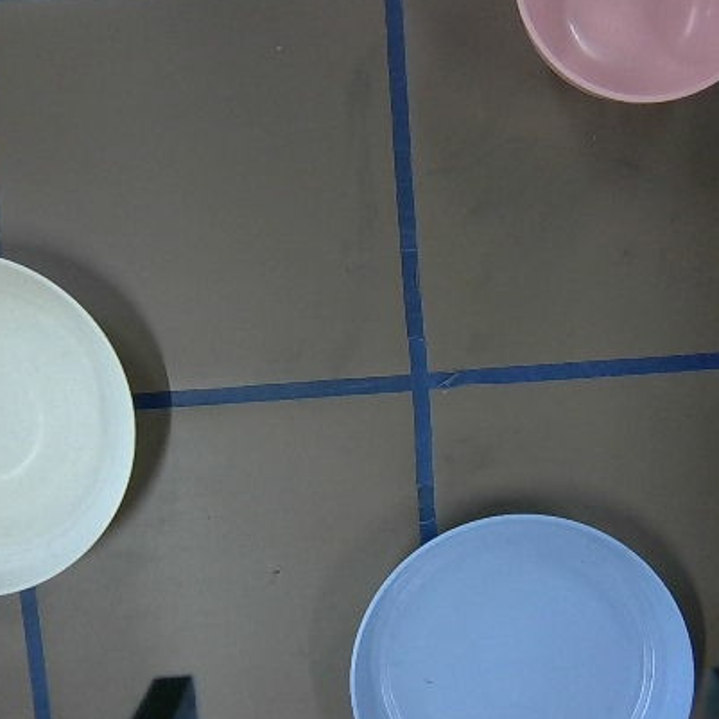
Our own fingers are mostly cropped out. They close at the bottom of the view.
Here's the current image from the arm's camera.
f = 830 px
### the move, not forward, that aims the claw at the pink plate at <633, 31>? Reply in plain English.
Shift it 128 mm to the right and 231 mm up.

### Please report the distance between the fingertips and the blue plate at <526, 669>. Reply in plain English.
375 mm away.

### find the forward offset of the pink plate at <633, 31> from the fingertips along the tool axis
Reply in plain English.
Around 327 mm forward.

